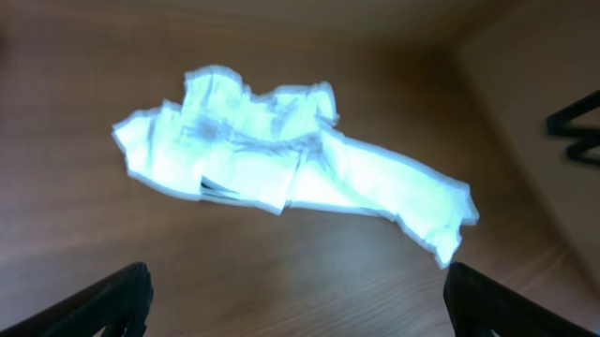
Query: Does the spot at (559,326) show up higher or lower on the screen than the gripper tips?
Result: Lower
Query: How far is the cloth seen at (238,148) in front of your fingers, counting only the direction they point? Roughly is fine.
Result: 35cm
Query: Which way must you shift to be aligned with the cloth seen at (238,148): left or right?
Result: Left
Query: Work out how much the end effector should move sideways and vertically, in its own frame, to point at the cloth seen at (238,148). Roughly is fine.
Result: Left 9cm and down 10cm
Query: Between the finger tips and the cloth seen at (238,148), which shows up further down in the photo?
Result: The finger tips
